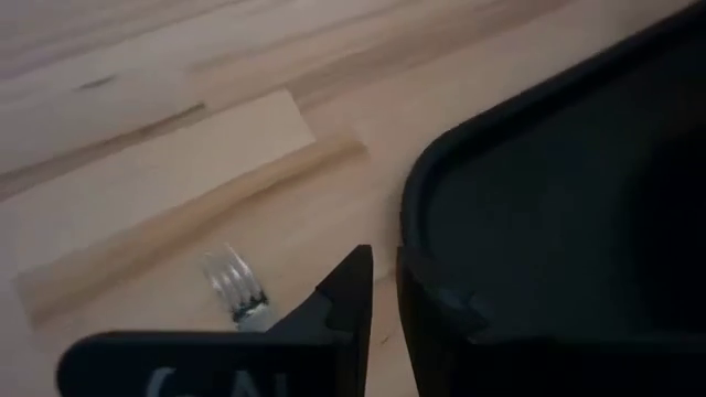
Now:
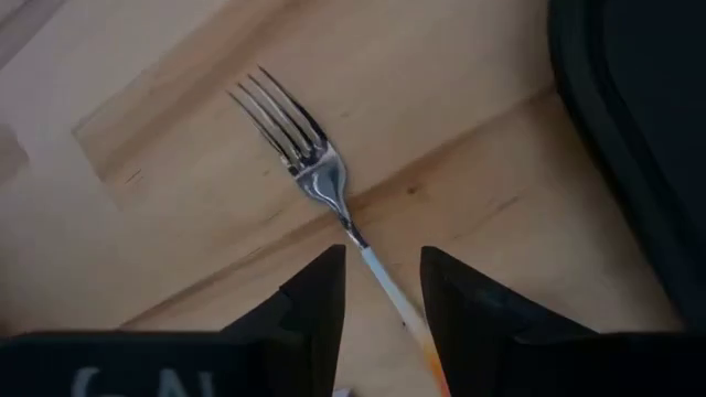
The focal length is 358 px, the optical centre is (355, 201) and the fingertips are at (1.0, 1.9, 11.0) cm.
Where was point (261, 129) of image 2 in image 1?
[216, 285]
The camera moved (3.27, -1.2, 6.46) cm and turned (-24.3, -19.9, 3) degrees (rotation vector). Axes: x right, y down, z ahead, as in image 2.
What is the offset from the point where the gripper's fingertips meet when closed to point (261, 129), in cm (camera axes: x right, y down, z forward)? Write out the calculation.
Match in image 1: (216, 285)
Lens distortion: small
With the camera's turn undone = (216, 285) rotated by (24.3, 19.9, -3) degrees = (349, 132)
Parallax in x = 349 − 261 = 88 px
Pixels from centre = 349 − 355 = -6 px
Depth = (focal length × move right − pixels from centre × move ahead) ÷ parallax = (358 × 3.27 − (-6) × 6.46) ÷ 88 = (1170.66 − (-38.76)) ÷ 88 = 1209.42 ÷ 88 = 13.7 cm
Right of the camera = (x − centre x) × depth ÷ focal length = (261 − 355) × 13.7 ÷ 358 = -3.6 cm
Down from the camera = (y − centre y) × depth ÷ focal length = (129 − 201) × 13.7 ÷ 358 = -2.8 cm
From the fingertips = (right, down, depth) − fingertips = (-3.6, -2.8, 13.7) − (1.0, 1.9, 11.0) = (-4.6, -4.7, 2.7) cm
Between the fingers? no
